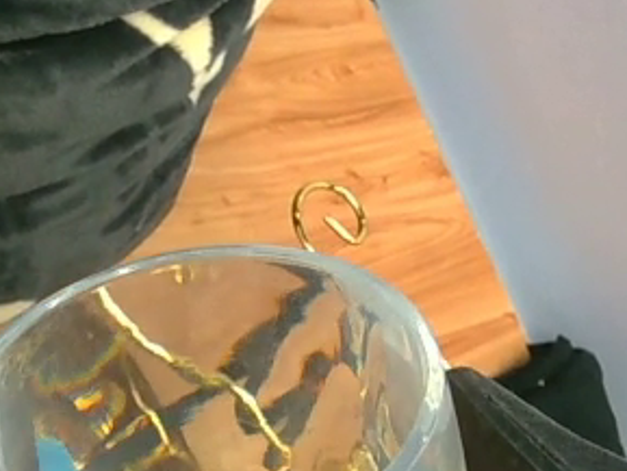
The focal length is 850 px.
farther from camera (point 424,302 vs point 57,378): point 424,302
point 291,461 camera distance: 0.154 metres
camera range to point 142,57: 0.321 metres
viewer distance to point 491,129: 0.952 metres
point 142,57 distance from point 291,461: 0.209 metres
